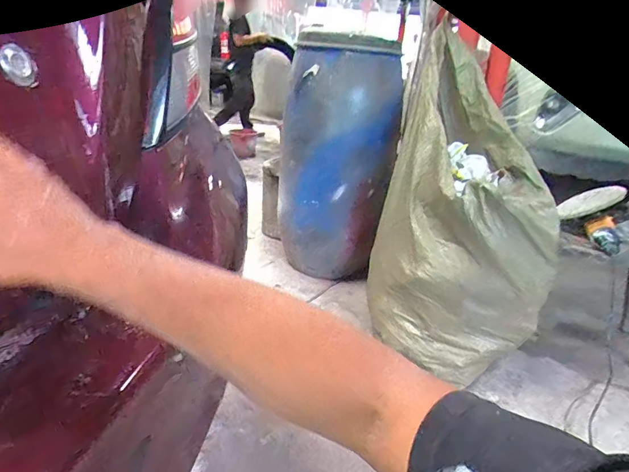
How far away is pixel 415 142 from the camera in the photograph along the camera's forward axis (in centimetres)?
126.0

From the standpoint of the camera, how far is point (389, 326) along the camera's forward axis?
1.295 meters

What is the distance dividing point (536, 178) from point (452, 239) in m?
0.325

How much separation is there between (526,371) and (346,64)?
1.180 metres

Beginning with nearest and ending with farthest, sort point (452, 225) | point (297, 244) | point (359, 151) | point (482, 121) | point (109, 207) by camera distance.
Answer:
point (109, 207), point (452, 225), point (482, 121), point (359, 151), point (297, 244)

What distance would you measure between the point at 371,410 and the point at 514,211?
3.345 ft

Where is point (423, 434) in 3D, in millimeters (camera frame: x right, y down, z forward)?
(63, 115, 239)

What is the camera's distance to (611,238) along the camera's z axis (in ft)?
5.409

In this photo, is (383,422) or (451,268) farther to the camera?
(451,268)

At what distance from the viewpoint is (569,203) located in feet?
5.964

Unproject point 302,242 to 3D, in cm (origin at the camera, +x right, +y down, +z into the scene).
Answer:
(-4.7, 2.6, 164.6)

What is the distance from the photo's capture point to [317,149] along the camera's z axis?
4.744 ft

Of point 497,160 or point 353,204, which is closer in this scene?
point 497,160

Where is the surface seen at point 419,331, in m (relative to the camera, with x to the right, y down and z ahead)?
(0.321, 0.291, 1.255)

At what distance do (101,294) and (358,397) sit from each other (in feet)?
0.602

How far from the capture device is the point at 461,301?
1.230 m

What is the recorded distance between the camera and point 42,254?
26.2 centimetres

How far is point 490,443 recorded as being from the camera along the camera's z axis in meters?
0.228

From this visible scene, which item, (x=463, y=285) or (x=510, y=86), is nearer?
(x=463, y=285)

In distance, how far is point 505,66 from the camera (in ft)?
4.001

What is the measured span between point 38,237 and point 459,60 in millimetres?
1290

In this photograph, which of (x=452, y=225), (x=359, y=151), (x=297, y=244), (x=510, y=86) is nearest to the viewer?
(x=452, y=225)

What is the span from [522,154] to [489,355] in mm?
592
